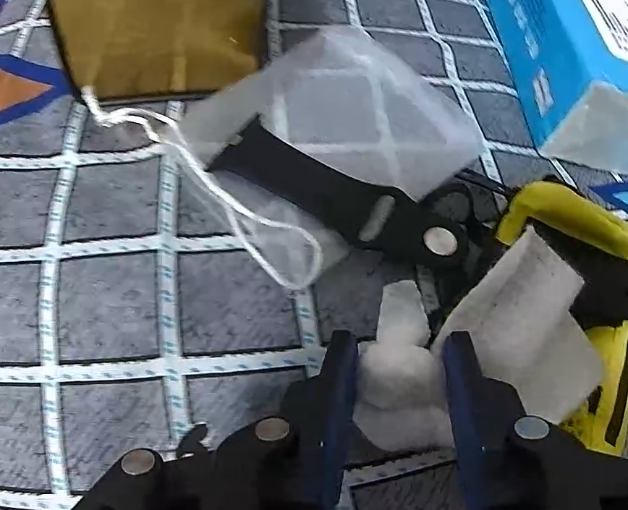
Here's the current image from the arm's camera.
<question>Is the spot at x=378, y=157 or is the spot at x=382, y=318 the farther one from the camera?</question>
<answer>The spot at x=378, y=157</answer>
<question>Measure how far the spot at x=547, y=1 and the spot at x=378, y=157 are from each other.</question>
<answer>About 11.7 cm</answer>
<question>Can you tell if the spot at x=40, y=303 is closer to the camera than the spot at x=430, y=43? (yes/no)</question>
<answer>Yes</answer>
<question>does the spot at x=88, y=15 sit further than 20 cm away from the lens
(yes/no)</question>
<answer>No</answer>
